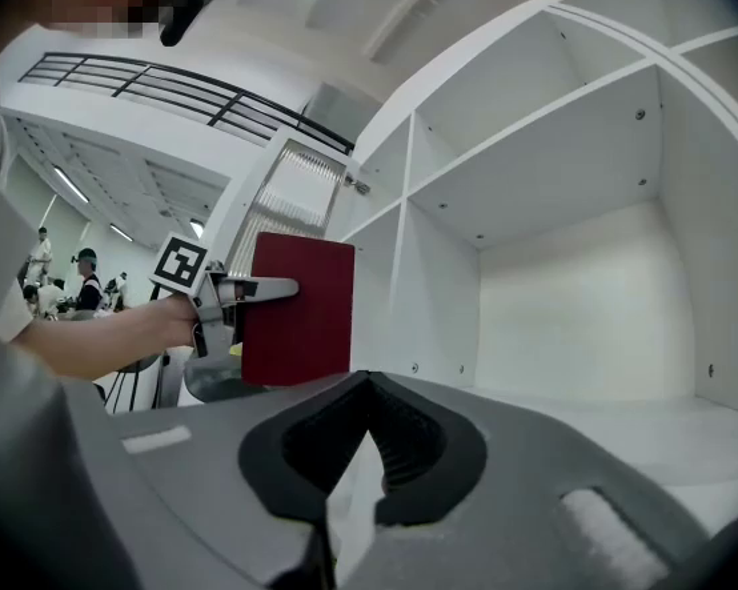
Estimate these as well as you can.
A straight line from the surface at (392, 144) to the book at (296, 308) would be 0.546 metres long.
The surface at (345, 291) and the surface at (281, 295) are 0.096 metres apart.
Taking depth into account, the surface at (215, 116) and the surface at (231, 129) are 0.227 metres apart.
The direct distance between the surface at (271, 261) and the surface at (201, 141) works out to 1.957 metres.
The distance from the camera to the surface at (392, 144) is 0.503 metres.
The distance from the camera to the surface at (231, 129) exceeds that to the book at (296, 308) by 1.136 metres.
